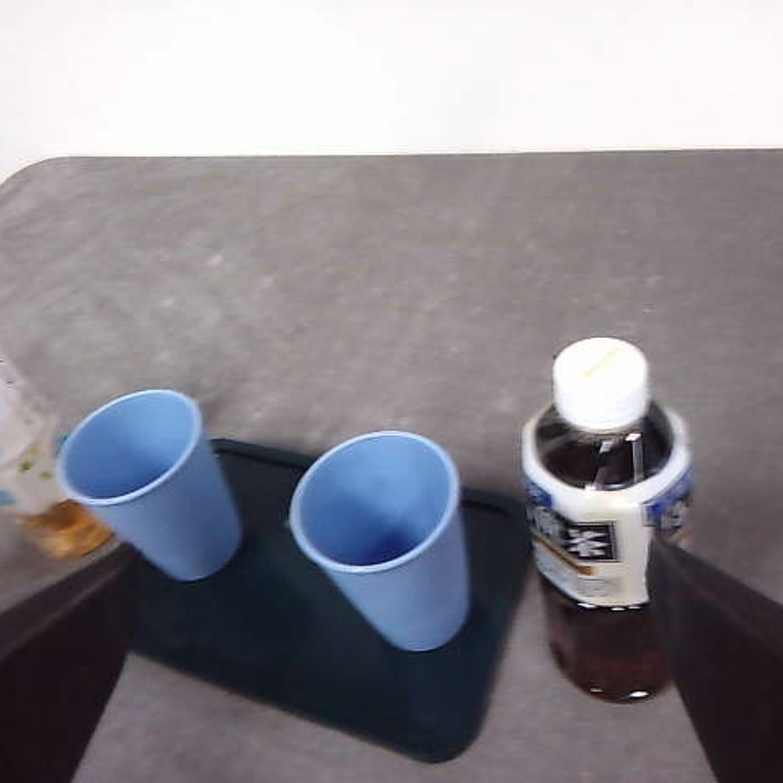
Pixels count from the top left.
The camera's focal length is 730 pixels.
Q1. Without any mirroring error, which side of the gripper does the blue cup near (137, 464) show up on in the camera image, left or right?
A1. Left

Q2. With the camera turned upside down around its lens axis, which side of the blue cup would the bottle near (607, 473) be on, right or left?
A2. Left

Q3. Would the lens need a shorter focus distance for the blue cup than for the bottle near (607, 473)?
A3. No

